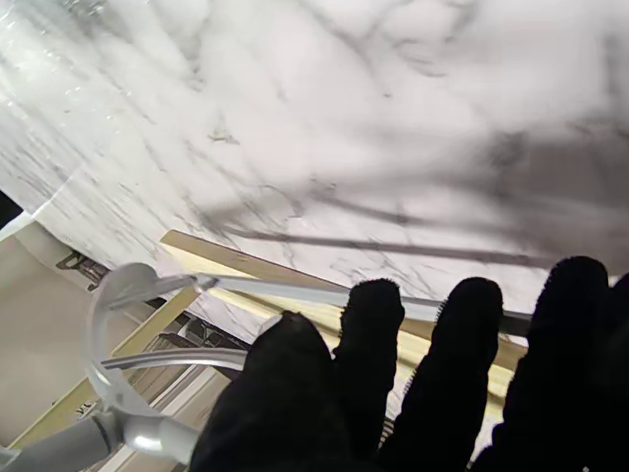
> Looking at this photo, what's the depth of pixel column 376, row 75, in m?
0.143 m
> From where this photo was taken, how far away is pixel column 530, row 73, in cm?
10.8 cm
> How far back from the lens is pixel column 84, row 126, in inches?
14.0 in
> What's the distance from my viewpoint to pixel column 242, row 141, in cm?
22.8 cm
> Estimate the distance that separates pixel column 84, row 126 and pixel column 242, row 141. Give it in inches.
7.2 in
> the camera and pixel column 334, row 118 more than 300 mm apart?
nope
